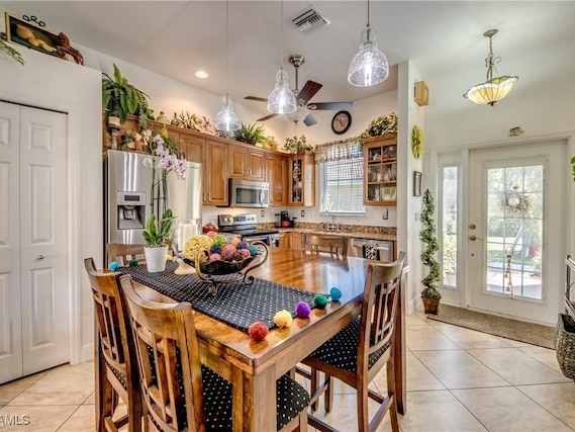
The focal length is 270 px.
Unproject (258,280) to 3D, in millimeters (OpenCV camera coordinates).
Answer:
(-161, 352, 1457)

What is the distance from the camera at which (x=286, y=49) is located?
2.97 metres

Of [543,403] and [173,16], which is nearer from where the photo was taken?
[543,403]

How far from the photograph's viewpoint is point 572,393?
1.96 m

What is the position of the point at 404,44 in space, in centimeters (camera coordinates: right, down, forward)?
(123, -181, 285)

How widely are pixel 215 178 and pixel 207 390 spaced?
3147 millimetres

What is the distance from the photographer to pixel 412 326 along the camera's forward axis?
3.07 m

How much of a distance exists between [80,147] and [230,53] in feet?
6.19

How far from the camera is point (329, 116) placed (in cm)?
484

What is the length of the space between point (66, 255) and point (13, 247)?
0.33m

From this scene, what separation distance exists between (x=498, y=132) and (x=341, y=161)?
2.14 m

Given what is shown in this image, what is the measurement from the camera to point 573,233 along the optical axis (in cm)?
285

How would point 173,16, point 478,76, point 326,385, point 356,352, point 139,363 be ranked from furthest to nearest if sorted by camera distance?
1. point 478,76
2. point 173,16
3. point 326,385
4. point 356,352
5. point 139,363

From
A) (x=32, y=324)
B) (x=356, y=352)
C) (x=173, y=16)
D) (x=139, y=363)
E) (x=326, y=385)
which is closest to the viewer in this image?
(x=139, y=363)

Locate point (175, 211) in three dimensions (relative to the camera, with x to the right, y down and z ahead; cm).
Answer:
(-127, -5, 300)

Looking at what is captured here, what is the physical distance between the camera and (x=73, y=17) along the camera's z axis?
2.45 m

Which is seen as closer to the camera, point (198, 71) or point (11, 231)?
point (11, 231)

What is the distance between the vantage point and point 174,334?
76 centimetres

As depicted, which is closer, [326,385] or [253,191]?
[326,385]

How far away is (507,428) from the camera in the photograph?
166cm

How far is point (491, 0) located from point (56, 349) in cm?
464

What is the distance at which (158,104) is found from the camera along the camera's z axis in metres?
3.60

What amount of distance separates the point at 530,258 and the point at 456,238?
0.76 meters
